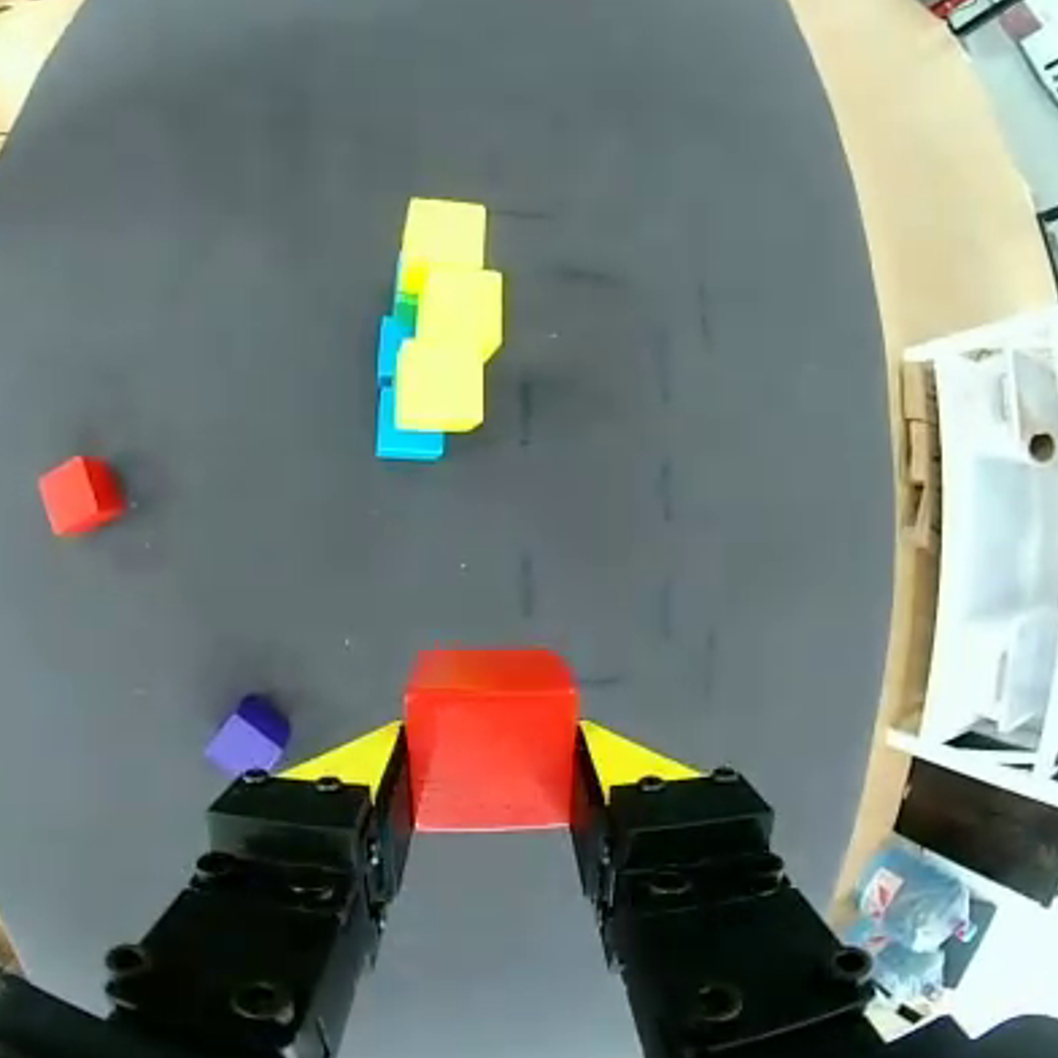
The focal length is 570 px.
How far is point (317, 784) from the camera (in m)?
0.08
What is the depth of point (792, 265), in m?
0.35
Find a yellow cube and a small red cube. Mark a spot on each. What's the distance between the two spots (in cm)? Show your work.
Yellow cube: pixel (435, 381), depth ~ 20.1 cm
Small red cube: pixel (82, 489), depth ~ 21.6 cm
Gap across the image ~ 18.1 cm
Depth gap = 21.6 - 20.1 = 1.5 cm
Distance = sqrt(gap across the image**2 + depth gap**2) = sqrt(18.1**2 + 1.5**2) = 18.2 cm
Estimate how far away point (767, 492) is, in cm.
34.0
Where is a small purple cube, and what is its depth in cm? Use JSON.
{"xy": [252, 743], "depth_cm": 23.7}
